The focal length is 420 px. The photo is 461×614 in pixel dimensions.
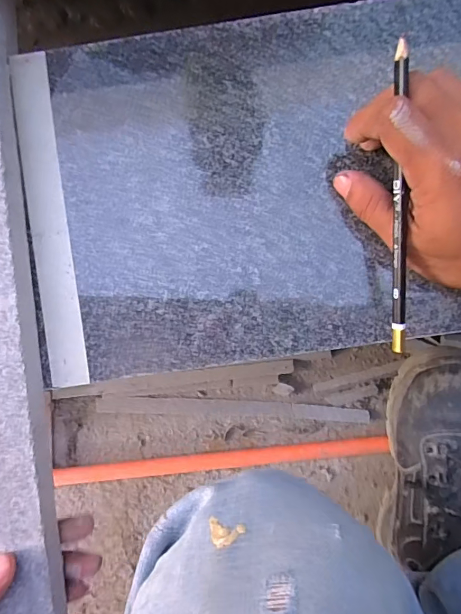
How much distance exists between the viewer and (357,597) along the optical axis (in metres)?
0.17

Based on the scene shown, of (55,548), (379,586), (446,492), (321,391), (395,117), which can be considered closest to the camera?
(379,586)

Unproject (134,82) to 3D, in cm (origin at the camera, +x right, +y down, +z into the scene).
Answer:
(-6.3, -14.6, 27.3)

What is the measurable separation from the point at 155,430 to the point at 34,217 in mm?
351

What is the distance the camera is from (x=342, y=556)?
173 mm

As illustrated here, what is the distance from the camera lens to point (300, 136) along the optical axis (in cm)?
27.0

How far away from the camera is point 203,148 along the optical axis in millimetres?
272

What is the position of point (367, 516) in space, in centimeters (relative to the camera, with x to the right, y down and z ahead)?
(17.6, 27.0, 54.0)

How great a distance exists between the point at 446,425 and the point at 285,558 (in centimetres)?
33.5

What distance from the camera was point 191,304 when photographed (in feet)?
0.88

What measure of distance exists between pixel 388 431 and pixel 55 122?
468 millimetres

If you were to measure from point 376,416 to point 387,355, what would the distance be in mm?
79

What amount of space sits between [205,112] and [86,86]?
0.262 ft

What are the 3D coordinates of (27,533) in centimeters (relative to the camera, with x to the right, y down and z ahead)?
(-12.2, 13.5, 25.1)

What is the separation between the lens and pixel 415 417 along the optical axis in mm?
451

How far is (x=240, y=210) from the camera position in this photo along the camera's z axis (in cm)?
27.0

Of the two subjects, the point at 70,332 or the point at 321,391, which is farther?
the point at 321,391

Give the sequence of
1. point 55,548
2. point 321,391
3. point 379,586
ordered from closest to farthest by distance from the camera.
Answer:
point 379,586, point 55,548, point 321,391

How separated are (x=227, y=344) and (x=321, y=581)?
0.14 metres

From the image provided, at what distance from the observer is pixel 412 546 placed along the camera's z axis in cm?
42.3

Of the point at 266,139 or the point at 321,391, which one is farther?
the point at 321,391

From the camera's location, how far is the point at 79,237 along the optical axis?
0.27 metres

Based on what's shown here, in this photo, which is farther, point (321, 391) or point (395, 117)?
point (321, 391)
